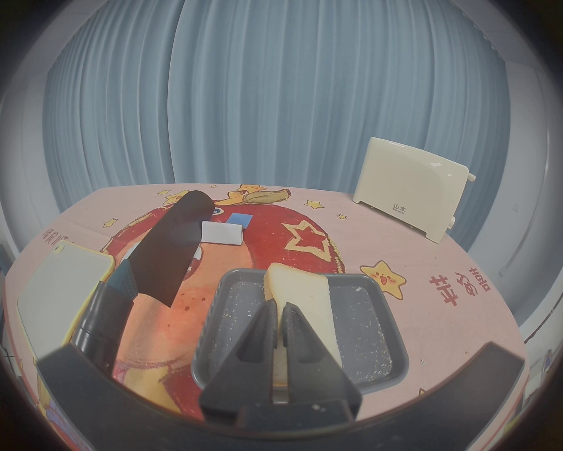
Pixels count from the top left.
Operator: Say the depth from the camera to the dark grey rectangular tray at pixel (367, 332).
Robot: The range from the camera to the dark grey rectangular tray at pixel (367, 332) is 3.9 in.
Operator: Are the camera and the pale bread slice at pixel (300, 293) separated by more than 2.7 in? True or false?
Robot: true
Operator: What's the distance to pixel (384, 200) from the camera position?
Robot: The distance from the camera to pixel (384, 200) is 11.5 in.
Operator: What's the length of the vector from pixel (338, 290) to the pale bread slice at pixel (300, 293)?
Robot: distance from pixel (338, 290) to the pale bread slice at pixel (300, 293) is roughly 2.2 in
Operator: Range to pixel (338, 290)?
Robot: In camera coordinates, pixel (338, 290) has a depth of 5.4 in.
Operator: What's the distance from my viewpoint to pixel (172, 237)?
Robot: The camera sees pixel (172, 237) at a depth of 5.0 in.
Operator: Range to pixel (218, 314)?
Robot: The estimated depth of pixel (218, 314) from the camera is 4.2 in.
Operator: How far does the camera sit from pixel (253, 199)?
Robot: Pixel (253, 199) is at a depth of 12.8 in.
